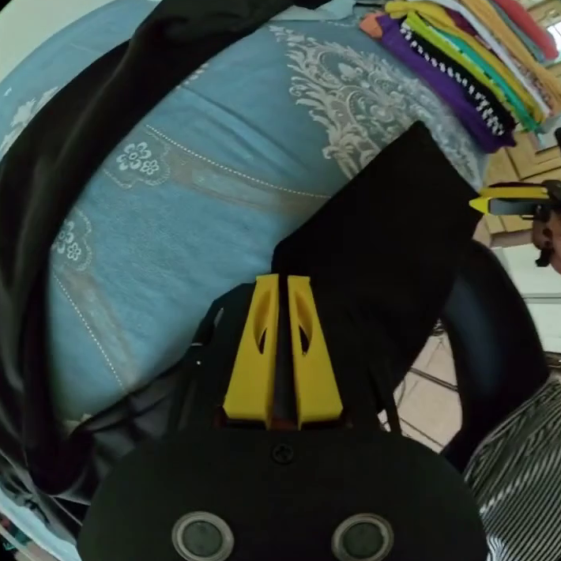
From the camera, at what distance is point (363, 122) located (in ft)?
0.876

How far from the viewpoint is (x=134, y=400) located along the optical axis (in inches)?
7.08

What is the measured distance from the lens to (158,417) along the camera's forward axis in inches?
7.11

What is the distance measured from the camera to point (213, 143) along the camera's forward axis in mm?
217

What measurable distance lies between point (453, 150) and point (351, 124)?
24.8 cm

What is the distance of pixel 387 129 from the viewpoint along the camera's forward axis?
0.277 m

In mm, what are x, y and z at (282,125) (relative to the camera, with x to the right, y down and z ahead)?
(2, -192, 237)

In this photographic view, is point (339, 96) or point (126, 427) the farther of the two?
point (339, 96)

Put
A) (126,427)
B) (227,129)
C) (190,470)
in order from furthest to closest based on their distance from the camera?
(227,129), (126,427), (190,470)

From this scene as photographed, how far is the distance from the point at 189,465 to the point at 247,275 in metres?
0.186

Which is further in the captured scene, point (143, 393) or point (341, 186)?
point (341, 186)

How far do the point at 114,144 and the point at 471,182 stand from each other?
1.951 ft

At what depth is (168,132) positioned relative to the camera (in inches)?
8.06

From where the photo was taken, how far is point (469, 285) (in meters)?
0.310

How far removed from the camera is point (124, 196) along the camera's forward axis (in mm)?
192

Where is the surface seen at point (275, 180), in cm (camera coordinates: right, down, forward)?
(-0.6, -11.0, 23.1)

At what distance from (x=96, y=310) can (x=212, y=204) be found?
166 mm

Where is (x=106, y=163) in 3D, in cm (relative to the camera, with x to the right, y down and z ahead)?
(-20.1, -13.6, 18.7)

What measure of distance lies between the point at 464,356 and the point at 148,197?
1.916 ft

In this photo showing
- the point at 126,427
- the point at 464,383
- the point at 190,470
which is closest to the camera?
the point at 190,470

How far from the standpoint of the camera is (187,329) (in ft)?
0.672

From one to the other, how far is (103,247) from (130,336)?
0.097 meters

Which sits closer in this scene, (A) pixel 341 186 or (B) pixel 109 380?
(B) pixel 109 380
